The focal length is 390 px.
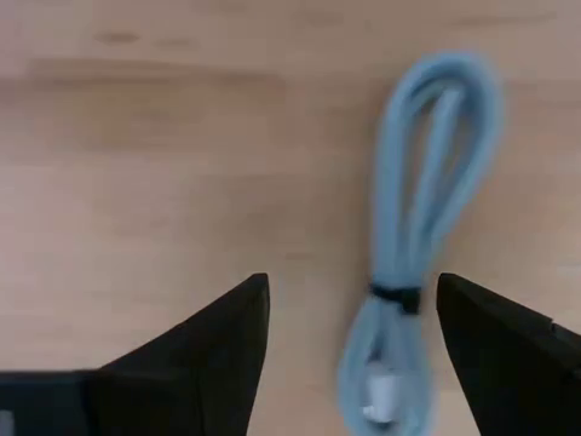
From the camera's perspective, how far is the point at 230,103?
0.366ft

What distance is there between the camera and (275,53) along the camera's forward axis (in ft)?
0.351

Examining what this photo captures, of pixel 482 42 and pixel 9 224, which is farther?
pixel 9 224

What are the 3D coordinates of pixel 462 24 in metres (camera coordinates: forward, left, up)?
(0.099, -0.044, 0.050)

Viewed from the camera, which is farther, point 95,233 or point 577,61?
point 95,233

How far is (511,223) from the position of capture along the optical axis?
0.107m

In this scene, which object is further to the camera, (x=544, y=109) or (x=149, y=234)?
(x=149, y=234)

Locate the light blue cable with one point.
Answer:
[423, 242]

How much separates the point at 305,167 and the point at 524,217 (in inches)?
2.49

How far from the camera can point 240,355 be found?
7.8cm

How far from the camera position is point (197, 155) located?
116 millimetres

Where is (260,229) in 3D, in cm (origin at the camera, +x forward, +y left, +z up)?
(11.8, 0.9, -0.3)

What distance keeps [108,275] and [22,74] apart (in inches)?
2.46

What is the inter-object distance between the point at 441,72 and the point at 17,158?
0.123 metres

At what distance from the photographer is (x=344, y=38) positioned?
0.340ft

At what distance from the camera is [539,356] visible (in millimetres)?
63

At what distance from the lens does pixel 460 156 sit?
10.3 centimetres
